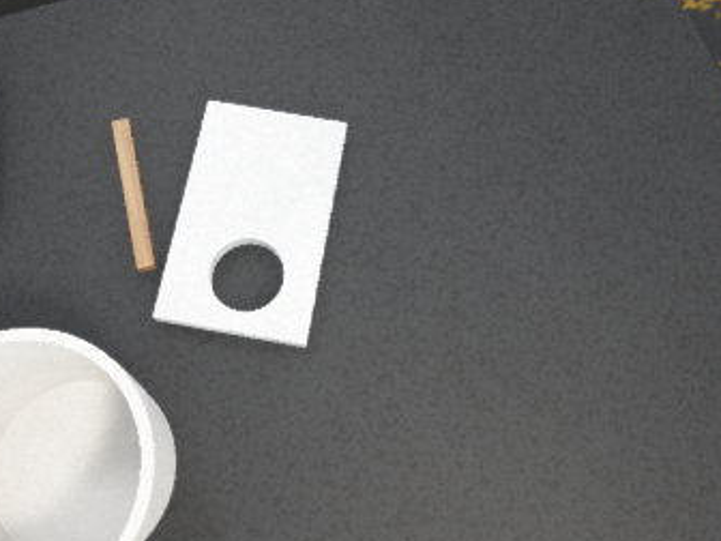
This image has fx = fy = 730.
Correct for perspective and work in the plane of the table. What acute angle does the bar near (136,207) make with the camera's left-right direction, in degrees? approximately 75 deg
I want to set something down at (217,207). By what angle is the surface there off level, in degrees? approximately 0 deg
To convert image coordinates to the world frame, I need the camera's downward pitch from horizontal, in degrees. approximately 76 deg
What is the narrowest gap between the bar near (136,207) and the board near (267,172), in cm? approximately 0.6 centimetres
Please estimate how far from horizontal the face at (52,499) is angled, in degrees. approximately 0 deg
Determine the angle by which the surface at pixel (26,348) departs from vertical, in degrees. approximately 6 deg
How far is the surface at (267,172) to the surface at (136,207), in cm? approximately 6.7 centimetres
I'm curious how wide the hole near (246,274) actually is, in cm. approximately 3.6 centimetres
